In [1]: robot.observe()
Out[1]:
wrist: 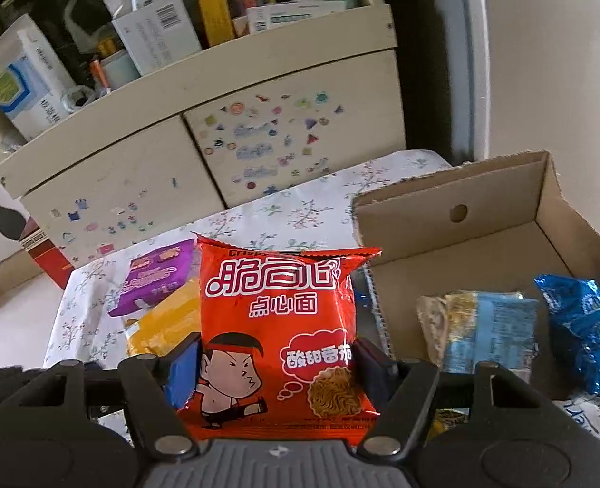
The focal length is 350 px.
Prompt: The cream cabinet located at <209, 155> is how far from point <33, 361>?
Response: 795 mm

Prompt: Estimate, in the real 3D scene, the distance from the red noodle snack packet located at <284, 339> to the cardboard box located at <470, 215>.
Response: 230 mm

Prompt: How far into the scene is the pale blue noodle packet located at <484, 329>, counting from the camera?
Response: 193 mm

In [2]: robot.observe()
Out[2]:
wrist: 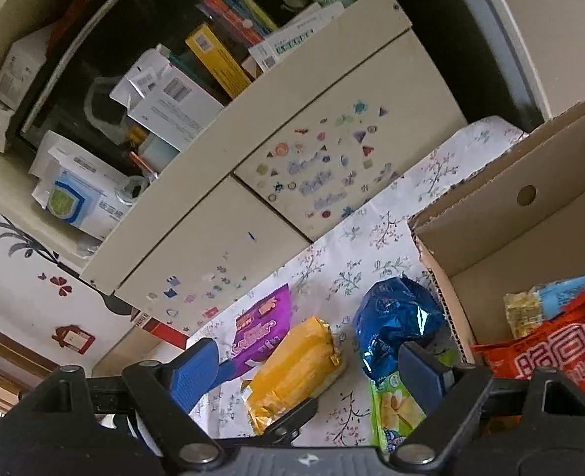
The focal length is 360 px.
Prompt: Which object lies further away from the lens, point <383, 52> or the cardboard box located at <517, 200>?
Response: point <383, 52>

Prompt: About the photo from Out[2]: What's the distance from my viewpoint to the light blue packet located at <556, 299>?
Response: 168 mm

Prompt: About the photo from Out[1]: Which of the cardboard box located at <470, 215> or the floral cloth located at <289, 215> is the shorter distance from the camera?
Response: the cardboard box

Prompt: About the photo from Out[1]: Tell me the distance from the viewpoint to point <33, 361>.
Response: 705 mm

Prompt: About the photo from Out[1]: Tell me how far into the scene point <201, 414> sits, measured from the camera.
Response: 108 mm

